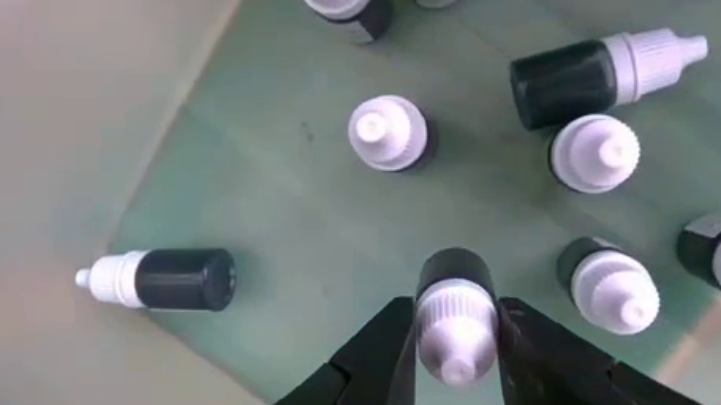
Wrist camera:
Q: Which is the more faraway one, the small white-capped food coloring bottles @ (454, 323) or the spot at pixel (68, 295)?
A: the spot at pixel (68, 295)
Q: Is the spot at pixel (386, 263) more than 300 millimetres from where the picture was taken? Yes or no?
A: no
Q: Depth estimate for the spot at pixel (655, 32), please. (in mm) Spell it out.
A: one hundred twenty-four millimetres
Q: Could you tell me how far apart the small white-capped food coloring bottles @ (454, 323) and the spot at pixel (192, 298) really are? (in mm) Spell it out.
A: ninety millimetres
